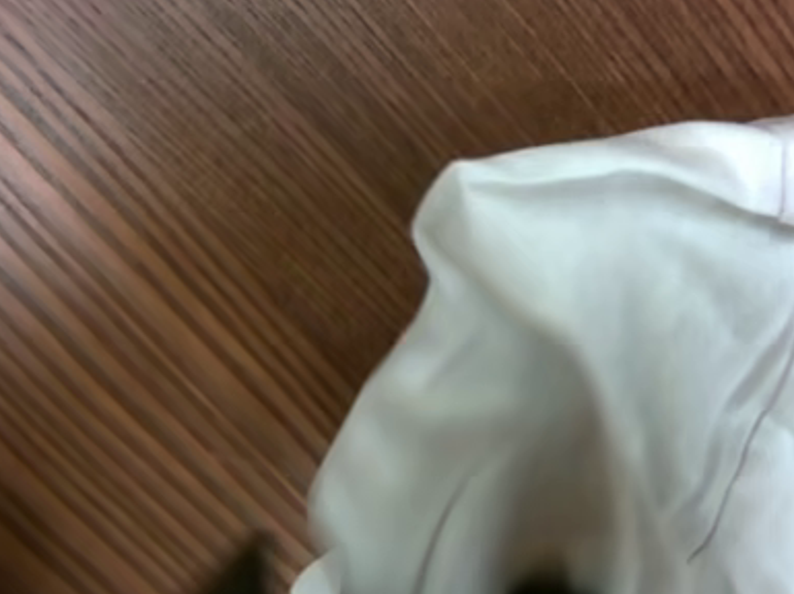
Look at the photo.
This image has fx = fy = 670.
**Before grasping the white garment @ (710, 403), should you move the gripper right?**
Yes.

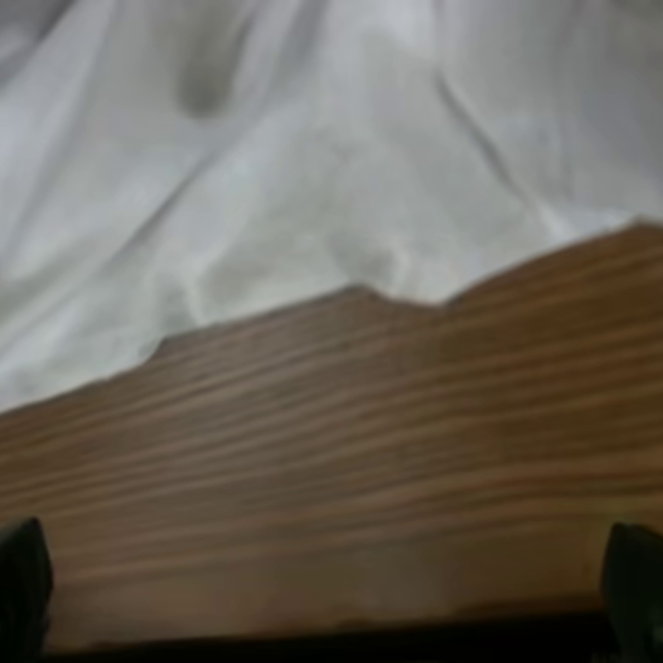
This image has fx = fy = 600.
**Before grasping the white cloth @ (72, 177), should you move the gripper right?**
No.

